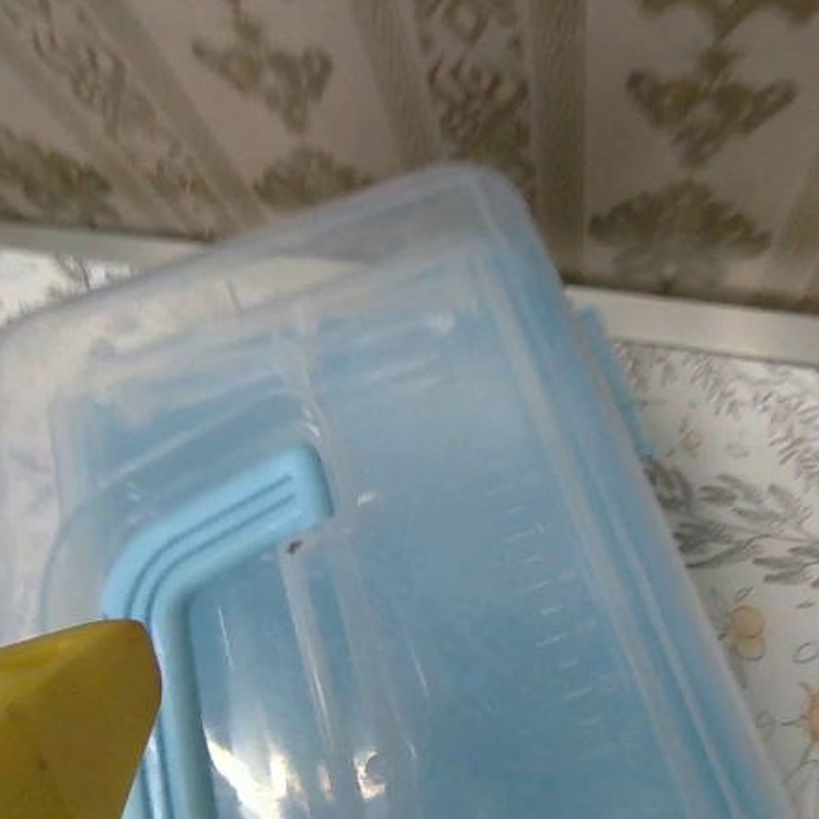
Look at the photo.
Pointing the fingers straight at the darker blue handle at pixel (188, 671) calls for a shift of 7 centimeters left and 5 centimeters down.
